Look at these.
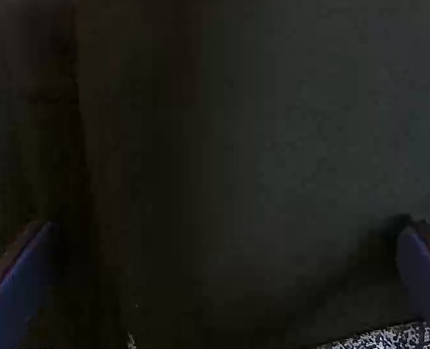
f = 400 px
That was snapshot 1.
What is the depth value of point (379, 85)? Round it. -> Relative to the camera, point (379, 85) sits at a depth of 11 cm.
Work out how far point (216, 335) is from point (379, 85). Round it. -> From point (216, 335) to point (379, 85) it is 8 cm.
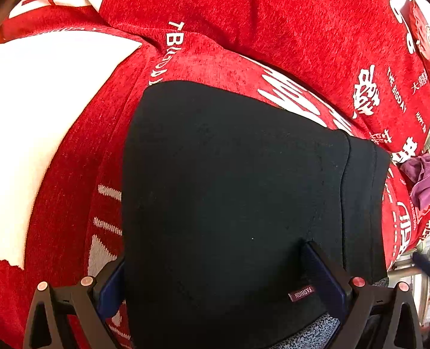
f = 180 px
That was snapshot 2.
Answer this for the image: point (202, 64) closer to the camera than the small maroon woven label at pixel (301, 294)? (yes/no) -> No.
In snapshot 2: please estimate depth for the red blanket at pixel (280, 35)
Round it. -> The camera is separated from the red blanket at pixel (280, 35) by 29 cm.
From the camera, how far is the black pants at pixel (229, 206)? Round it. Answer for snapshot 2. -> The distance from the camera to the black pants at pixel (229, 206) is 9 cm.
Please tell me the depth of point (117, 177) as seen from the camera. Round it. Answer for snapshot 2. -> The depth of point (117, 177) is 13 cm.
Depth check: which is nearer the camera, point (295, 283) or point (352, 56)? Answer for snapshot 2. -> Measured from the camera, the closer of point (295, 283) and point (352, 56) is point (295, 283).
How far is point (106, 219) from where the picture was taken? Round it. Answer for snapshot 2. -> Point (106, 219) has a depth from the camera of 12 cm.
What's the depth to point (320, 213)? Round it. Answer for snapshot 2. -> The camera sees point (320, 213) at a depth of 11 cm.
